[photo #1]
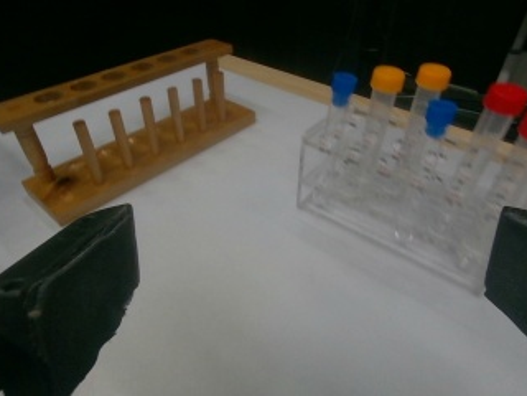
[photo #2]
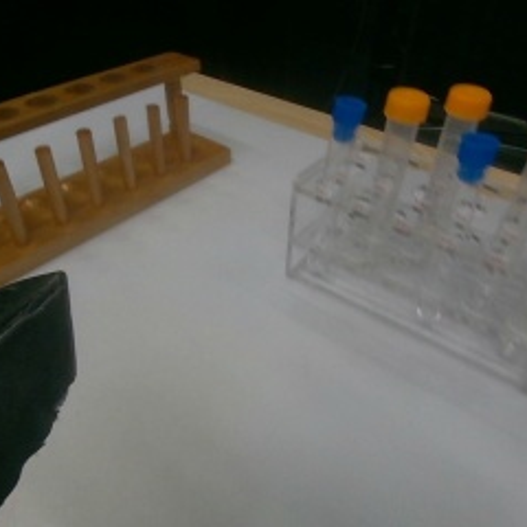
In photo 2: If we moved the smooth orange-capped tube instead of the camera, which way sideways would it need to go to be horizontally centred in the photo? Left.
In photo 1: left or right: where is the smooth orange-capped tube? Right.
